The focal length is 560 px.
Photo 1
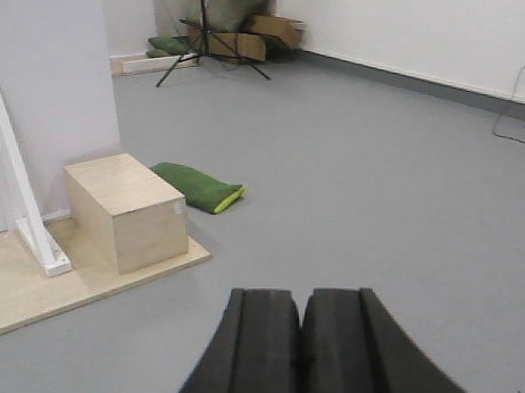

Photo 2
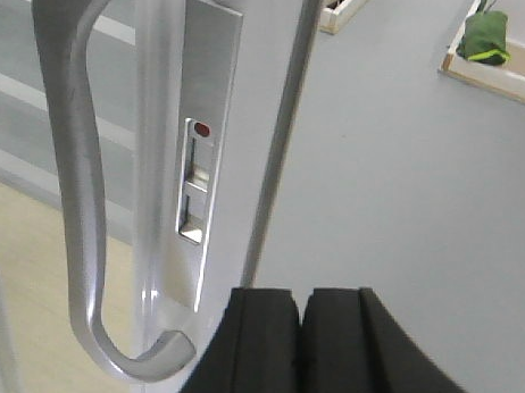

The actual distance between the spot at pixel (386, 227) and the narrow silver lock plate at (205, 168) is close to 4.6 feet.
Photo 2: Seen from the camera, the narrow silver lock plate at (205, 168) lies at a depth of 1.1 feet.
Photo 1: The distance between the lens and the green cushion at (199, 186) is 7.6 feet.
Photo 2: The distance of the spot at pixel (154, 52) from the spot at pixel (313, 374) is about 0.8 feet.
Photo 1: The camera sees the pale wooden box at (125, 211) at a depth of 5.7 feet.
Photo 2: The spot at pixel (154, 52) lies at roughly 1.0 feet from the camera.
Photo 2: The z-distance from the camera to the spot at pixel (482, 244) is 5.5 feet.
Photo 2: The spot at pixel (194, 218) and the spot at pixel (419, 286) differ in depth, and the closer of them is the spot at pixel (194, 218).
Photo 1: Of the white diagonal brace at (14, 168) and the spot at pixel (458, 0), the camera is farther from the spot at pixel (458, 0).
